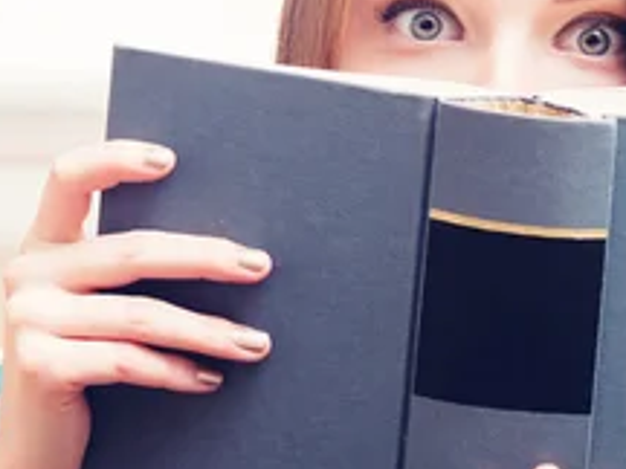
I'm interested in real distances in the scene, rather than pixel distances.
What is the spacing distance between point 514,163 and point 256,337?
0.13 meters

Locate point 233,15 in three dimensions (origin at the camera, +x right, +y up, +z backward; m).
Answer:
(-0.10, 0.28, -2.52)

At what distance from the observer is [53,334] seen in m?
0.80

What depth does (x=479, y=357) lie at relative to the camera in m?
0.75

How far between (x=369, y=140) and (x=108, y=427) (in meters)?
0.17

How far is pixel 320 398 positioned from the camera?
2.56ft

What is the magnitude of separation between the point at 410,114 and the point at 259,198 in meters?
0.07

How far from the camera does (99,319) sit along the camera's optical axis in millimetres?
782

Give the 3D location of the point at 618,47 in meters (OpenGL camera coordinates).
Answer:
(0.15, 0.09, -0.97)

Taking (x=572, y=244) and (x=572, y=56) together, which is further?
(x=572, y=56)

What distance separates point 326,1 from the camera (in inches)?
38.9

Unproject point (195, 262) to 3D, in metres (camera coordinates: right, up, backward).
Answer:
(-0.05, -0.01, -0.77)

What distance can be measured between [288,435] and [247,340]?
0.14ft

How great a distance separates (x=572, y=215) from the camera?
728mm

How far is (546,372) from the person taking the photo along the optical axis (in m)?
0.75

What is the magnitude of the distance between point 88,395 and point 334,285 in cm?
13

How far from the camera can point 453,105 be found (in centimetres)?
73

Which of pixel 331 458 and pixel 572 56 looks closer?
pixel 331 458

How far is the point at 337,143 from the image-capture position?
76 cm

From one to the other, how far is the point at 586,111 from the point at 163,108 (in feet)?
0.54
